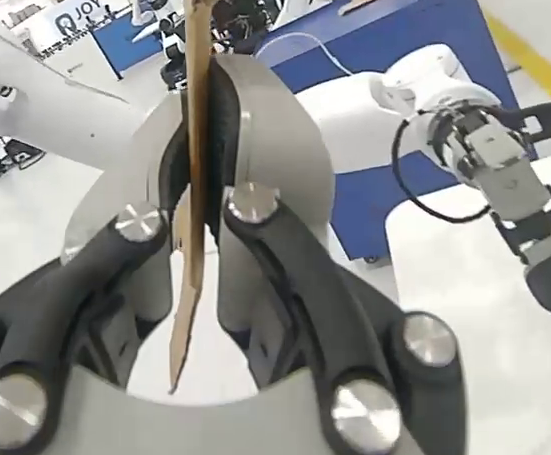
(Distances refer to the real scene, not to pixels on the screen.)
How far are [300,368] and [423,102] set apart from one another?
1.324ft

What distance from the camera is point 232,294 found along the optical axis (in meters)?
0.100

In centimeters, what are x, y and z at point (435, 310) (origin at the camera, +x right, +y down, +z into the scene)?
(18.8, 8.8, 64.2)

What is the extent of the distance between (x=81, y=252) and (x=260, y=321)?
0.114 feet

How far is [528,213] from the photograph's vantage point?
392 mm

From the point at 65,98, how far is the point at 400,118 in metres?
0.355

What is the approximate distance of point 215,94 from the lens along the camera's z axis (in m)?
0.110

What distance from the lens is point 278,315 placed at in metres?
0.088

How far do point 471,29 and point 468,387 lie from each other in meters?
0.935

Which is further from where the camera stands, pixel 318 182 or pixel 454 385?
pixel 318 182

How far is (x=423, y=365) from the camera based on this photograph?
78 mm

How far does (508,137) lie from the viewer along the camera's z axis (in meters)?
0.380

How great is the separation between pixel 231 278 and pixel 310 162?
2.8 centimetres

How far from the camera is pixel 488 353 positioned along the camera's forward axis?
58.0 centimetres

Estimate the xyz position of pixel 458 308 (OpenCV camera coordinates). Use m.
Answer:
(0.211, 0.085, 0.633)

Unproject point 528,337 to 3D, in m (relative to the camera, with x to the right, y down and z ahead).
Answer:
(0.257, 0.104, 0.576)

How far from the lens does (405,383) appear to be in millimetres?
77

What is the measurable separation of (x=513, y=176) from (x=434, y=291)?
0.300 metres

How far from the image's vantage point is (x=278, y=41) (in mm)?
1506

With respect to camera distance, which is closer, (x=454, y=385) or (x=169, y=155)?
(x=454, y=385)
